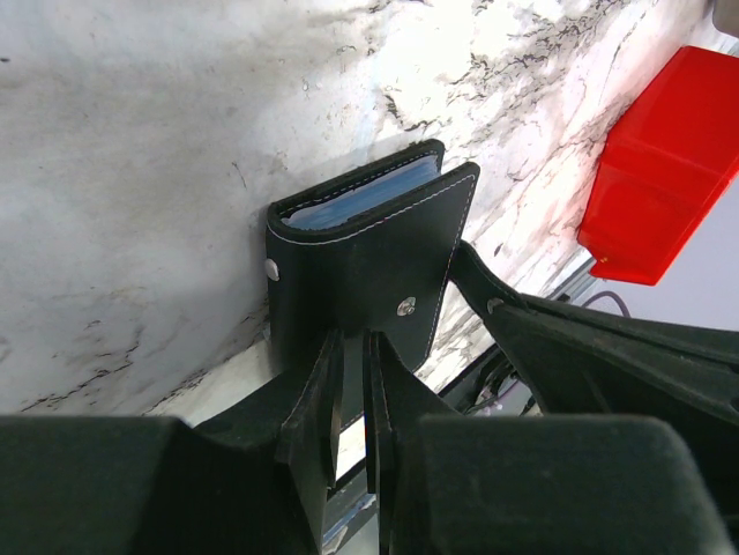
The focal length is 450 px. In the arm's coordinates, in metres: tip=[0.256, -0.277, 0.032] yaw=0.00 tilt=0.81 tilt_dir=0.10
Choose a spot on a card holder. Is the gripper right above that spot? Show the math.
Card holder: at (360, 245)
Going straight down, the gripper lands at: (349, 337)
Gap right in the image ~ 0.005 m
Gap up in the image ~ 0.039 m
Image right, in the arm's axes = (cos(yaw), sin(yaw)) = (cos(0.00), sin(0.00)) = (1.000, 0.000)
Image up, in the arm's axes = (-sin(yaw), cos(yaw)) = (0.000, 1.000)
Move = gap right * image right + gap up * image up = 0.005 * (1.000, 0.000) + 0.039 * (0.000, 1.000) = (0.005, 0.039) m
New position = tip + move = (0.256, -0.277) + (0.005, 0.039) = (0.261, -0.238) m
Distance to move = sqrt(0.005**2 + 0.039**2) = 0.039 m
Lined up (within 0.02 m)? 0.039 >= 0.02, so no
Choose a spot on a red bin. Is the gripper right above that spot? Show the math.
Red bin: at (667, 164)
Going straight down, the gripper lands at: (349, 337)
Gap right in the image ~ 0.266 m
Gap up in the image ~ -0.040 m, ignoring height (the point only appears above the landing spot because of the viewpoint)
Image right, in the arm's axes = (cos(yaw), sin(yaw)) = (cos(0.00), sin(0.00)) = (1.000, 0.000)
Image up, in the arm's axes = (-sin(yaw), cos(yaw)) = (0.000, 1.000)
Move = gap right * image right + gap up * image up = 0.266 * (1.000, 0.000) + (-0.040) * (0.000, 1.000) = (0.266, -0.040) m
New position = tip + move = (0.256, -0.277) + (0.266, -0.040) = (0.522, -0.317) m
Distance to move = sqrt(0.266**2 + (-0.040)**2) = 0.269 m
Lined up (within 0.02 m)? 0.269 >= 0.02, so no
